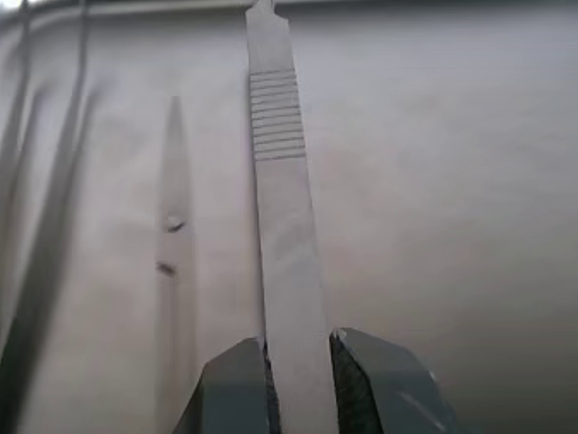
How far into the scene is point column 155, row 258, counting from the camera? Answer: Judging by eye, point column 155, row 258 is 4.8 inches from the camera.
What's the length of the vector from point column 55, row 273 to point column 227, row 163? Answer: Point column 55, row 273 and point column 227, row 163 are 1.5 inches apart.
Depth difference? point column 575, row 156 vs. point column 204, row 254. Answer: In this image, point column 575, row 156 is behind point column 204, row 254 by roughly 0.9 inches.
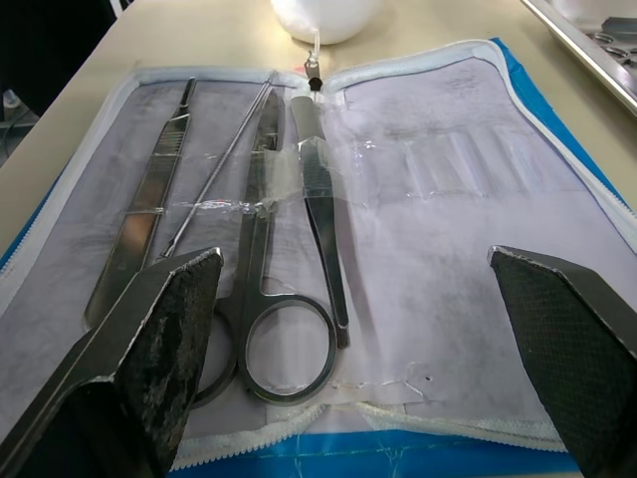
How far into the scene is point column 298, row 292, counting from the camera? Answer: Judging by eye, point column 298, row 292 is 4.0 inches from the camera.
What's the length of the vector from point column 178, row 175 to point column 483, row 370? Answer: Point column 178, row 175 and point column 483, row 370 are 4.2 inches apart.
